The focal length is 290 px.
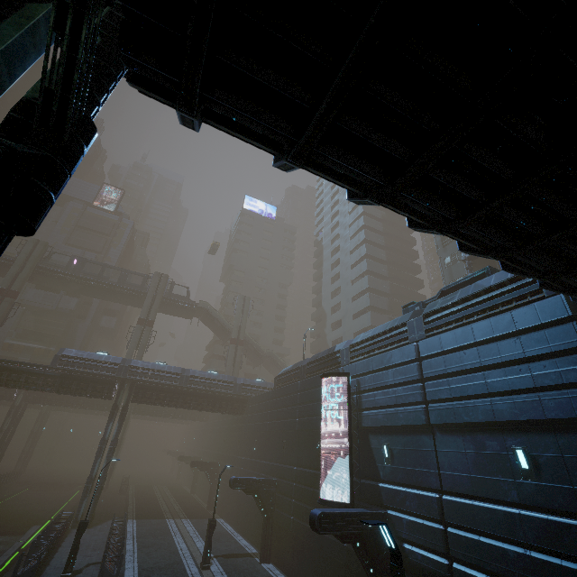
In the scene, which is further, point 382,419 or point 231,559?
point 231,559

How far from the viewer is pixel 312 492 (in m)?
17.9

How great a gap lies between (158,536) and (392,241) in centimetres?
4801

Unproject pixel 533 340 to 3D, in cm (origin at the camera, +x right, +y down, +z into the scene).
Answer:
(803, 170, 946)

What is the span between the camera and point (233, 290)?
221 ft

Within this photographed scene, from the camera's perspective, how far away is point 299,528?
18.1 meters

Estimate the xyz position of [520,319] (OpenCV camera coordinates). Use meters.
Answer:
(8.02, 1.07, 9.96)

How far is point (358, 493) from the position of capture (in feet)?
47.5

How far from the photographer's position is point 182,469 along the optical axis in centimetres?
5988

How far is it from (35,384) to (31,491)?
29903 mm

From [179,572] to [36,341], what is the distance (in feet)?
151

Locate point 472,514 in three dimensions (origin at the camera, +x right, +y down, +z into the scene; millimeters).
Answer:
(6186, 7577, 9680)

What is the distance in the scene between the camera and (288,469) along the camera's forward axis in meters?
21.2

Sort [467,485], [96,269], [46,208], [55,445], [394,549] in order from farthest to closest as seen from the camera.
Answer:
[55,445], [96,269], [467,485], [394,549], [46,208]

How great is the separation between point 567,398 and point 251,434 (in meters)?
27.7

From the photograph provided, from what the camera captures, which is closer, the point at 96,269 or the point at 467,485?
the point at 467,485

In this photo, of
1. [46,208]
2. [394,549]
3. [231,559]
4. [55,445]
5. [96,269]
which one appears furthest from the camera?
[55,445]

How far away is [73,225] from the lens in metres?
56.8

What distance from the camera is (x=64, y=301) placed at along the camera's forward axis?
48.2m

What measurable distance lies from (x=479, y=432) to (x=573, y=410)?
308 cm

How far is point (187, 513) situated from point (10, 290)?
3494cm

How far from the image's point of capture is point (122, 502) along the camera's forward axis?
34.8m

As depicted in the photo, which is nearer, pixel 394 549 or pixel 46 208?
pixel 46 208
